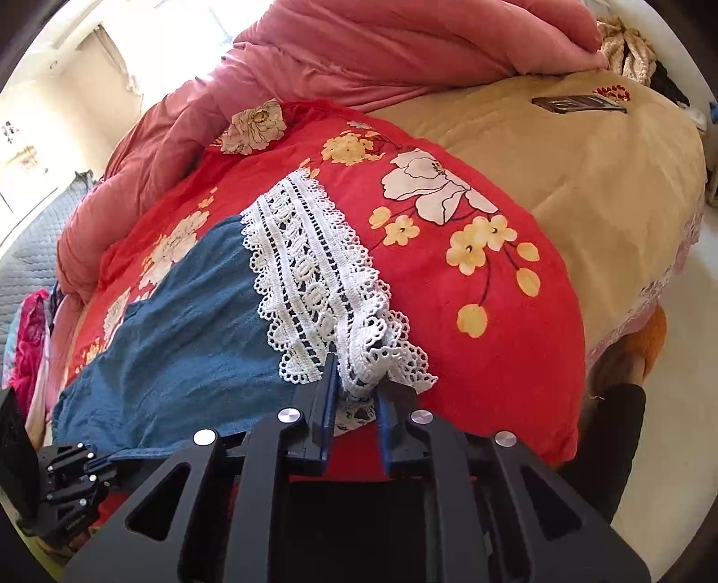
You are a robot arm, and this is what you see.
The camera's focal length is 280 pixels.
The distance from the camera to pixel column 343, row 409 is 12 centimetres.
The camera sees pixel column 296, row 272 at a depth of 15 centimetres.
The 3D distance between pixel column 579, row 289 and pixel column 343, row 409 comes to 14 centimetres.
Taking depth into account, pixel column 512, row 326 and pixel column 223, row 214 are 37 centimetres apart.
